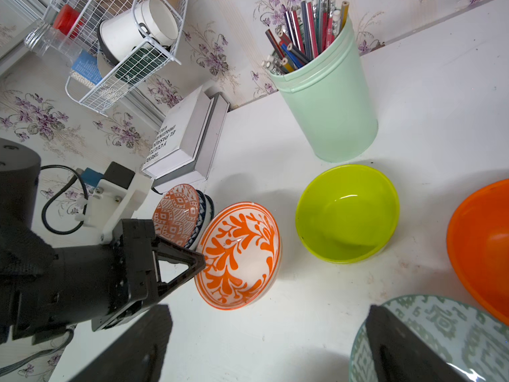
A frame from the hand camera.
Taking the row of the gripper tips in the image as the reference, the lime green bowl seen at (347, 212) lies above it.
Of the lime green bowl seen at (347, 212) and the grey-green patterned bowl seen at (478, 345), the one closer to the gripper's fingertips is the grey-green patterned bowl.
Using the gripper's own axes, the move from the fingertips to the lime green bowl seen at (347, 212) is 10.4 cm to the right, 6.3 cm down and 18.0 cm forward.
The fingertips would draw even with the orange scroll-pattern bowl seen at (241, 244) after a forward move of 17.3 cm.
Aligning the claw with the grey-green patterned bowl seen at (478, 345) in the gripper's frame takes 15.5 cm to the right and 8.0 cm down.
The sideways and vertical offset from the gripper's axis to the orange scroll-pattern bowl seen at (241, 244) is 3.2 cm to the left and 10.5 cm down.
